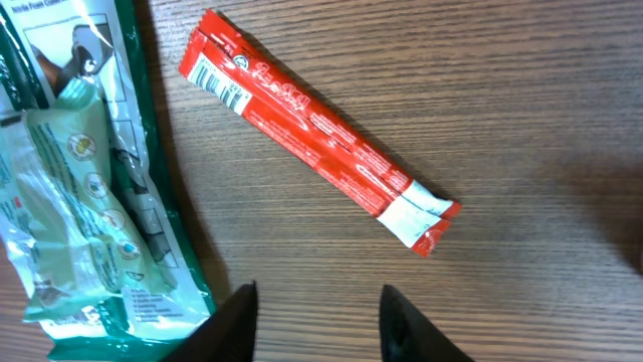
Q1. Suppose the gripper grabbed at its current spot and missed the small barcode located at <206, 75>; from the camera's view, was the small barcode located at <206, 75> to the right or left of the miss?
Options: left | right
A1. left

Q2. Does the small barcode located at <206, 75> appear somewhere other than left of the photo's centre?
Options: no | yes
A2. no

